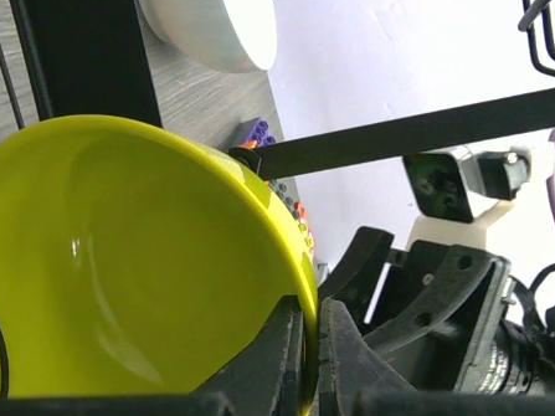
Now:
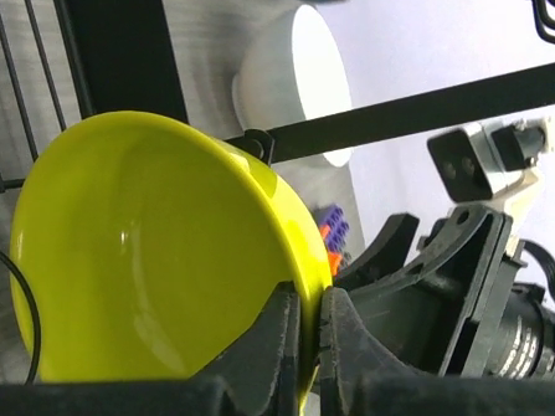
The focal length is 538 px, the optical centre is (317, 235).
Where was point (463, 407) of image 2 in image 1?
on the gripper
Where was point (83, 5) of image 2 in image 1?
moved
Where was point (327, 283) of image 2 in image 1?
moved
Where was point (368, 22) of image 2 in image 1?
out of view
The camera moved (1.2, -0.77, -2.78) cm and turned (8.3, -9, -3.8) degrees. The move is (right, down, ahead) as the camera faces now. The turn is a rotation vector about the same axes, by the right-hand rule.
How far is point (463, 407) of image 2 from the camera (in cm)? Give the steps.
In image 1: it moves with the camera, so can't triangulate
Depth ≈ 3.3 cm
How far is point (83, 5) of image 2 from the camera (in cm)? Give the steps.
In image 1: it moved, so can't triangulate
Depth ≈ 20.5 cm
